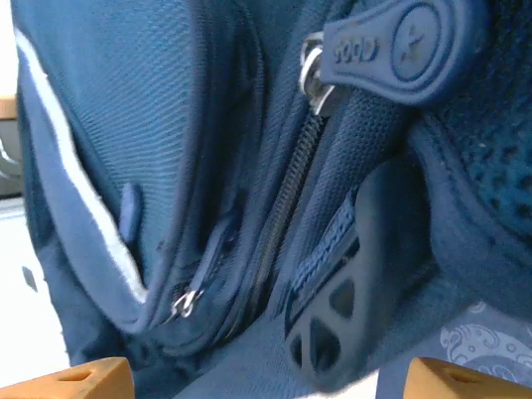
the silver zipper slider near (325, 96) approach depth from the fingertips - 1 cm
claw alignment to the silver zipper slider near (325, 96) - right by 1 cm, up by 6 cm
